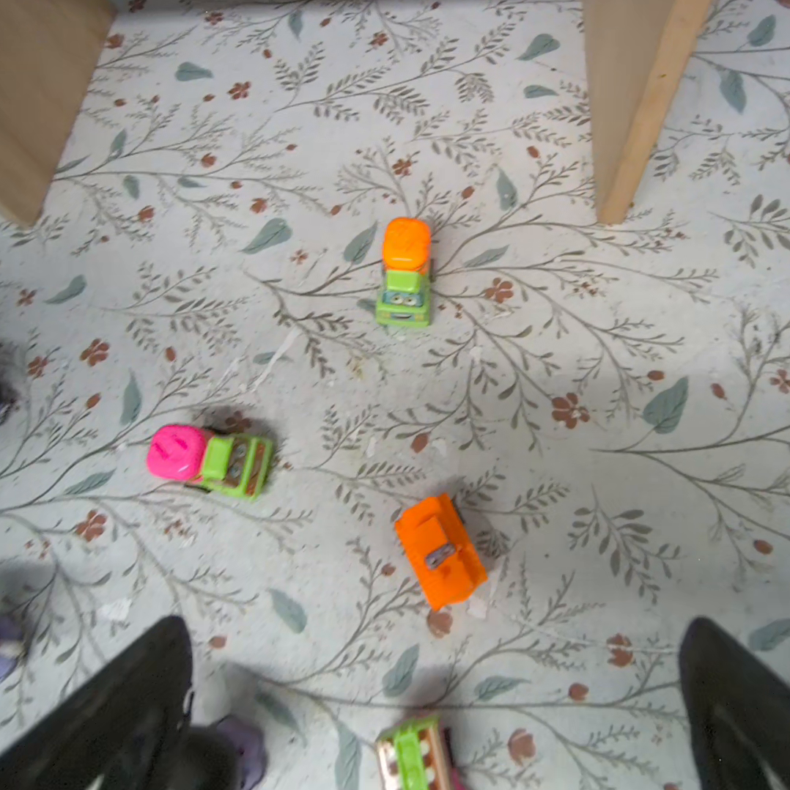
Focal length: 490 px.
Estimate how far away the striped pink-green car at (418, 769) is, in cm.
18.4
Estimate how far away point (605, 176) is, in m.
0.278
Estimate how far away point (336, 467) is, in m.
0.259
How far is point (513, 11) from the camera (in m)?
0.362
